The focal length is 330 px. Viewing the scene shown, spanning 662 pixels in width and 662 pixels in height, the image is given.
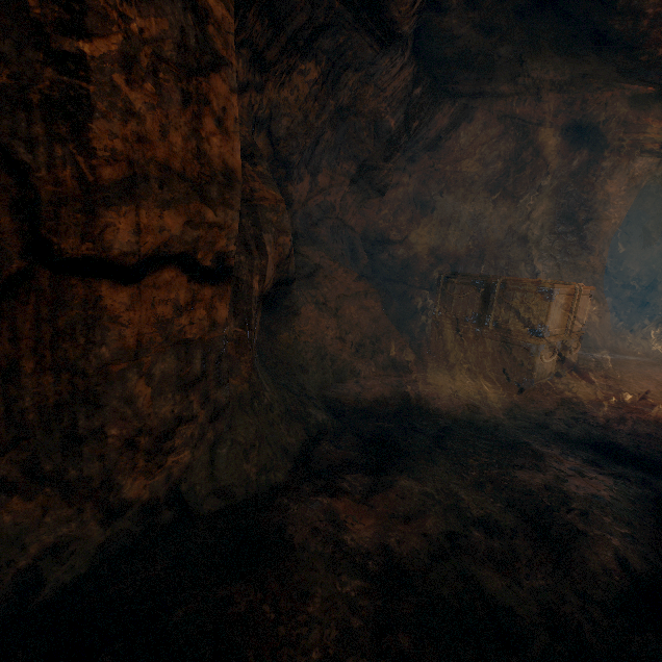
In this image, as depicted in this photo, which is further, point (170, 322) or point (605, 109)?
point (605, 109)

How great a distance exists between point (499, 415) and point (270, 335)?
3254mm

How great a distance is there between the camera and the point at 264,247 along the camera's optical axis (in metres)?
3.35

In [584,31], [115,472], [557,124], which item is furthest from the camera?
[557,124]

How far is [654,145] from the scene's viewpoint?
7.17 meters

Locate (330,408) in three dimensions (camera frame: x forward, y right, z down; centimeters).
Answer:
(423, -1, 99)

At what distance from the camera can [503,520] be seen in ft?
7.98

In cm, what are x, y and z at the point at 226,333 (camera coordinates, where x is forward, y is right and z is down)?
(232, -73, 2)

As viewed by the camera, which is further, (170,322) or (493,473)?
(493,473)

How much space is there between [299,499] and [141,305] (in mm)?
1694

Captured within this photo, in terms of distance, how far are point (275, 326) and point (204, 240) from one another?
2.94m

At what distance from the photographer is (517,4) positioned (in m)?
4.18

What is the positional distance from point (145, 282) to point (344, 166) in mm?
5908

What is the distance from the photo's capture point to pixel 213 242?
2002mm

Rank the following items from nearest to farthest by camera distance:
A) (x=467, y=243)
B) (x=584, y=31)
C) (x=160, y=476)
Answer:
(x=160, y=476), (x=584, y=31), (x=467, y=243)

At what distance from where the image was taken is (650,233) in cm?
1302

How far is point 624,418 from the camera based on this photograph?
4.24m

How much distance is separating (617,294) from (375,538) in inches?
850

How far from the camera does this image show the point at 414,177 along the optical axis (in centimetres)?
820

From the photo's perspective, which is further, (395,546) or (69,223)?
(395,546)

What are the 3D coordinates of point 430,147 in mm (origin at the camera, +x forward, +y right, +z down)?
(7514, 2235, -4135)

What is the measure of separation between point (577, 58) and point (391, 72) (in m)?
2.55

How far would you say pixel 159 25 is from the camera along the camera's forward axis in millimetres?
1545
